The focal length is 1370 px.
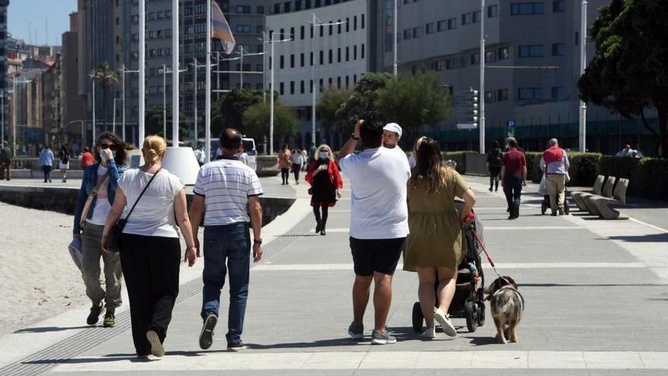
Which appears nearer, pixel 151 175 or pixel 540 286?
pixel 151 175

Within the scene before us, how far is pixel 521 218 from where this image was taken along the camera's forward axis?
2823 cm

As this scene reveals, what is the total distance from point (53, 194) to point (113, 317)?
126ft

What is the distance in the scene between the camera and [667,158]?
3725 cm

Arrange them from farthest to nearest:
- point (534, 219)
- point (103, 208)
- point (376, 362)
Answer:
point (534, 219) → point (103, 208) → point (376, 362)

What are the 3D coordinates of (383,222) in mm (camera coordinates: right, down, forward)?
(364, 256, 10039)

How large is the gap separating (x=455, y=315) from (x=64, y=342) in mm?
3087

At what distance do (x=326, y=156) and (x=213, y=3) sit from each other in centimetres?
3672

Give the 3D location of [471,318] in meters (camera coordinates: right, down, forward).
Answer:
(1.06, 1.01, 10.59)

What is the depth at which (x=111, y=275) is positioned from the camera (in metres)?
12.0

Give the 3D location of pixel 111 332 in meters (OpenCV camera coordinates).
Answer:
(-1.85, 1.20, 11.38)

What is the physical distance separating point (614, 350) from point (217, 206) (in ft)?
9.82

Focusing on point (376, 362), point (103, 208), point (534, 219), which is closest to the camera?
point (376, 362)

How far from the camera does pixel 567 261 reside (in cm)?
1747

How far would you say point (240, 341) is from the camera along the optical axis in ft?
32.7

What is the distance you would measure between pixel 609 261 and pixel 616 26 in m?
25.8

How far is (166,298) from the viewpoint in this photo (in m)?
9.88

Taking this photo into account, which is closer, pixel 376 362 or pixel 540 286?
pixel 376 362

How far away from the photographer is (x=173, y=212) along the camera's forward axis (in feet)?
32.9

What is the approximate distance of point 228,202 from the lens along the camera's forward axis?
996 centimetres

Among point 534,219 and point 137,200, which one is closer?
point 137,200

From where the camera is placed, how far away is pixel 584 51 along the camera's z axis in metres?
55.4

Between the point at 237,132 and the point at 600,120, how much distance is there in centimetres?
6818
